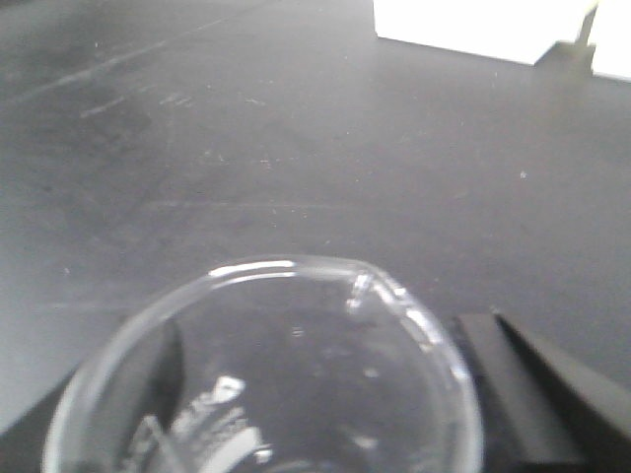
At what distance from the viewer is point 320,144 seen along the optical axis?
265 millimetres

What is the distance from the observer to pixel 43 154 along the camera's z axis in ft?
0.93

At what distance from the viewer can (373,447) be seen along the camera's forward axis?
5.15 inches

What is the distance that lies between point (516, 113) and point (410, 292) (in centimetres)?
14.8

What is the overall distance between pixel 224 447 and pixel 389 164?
6.22 inches

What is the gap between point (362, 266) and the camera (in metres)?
0.19

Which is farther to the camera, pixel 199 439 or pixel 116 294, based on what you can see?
pixel 116 294

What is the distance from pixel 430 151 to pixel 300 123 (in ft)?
0.26

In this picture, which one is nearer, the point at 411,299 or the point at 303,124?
the point at 411,299

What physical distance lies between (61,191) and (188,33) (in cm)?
23.8

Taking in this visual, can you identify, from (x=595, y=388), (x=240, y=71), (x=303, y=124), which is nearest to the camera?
(x=595, y=388)

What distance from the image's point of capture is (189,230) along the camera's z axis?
0.22 meters

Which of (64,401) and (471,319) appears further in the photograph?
(471,319)

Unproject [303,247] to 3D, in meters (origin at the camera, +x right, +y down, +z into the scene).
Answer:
(-0.005, 0.011, 0.201)

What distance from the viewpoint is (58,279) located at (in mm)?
200

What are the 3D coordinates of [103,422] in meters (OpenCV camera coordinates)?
(-0.037, 0.036, 0.087)

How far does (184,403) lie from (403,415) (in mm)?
53

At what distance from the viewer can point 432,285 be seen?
0.590 ft

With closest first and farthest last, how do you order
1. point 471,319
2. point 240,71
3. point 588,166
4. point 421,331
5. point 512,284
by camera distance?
point 471,319
point 421,331
point 512,284
point 588,166
point 240,71

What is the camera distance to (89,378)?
0.09 metres

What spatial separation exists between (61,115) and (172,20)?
19.1cm

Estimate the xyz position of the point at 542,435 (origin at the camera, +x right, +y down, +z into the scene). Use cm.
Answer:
(3.4, 3.2, 7.4)

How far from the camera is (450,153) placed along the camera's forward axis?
0.25 meters
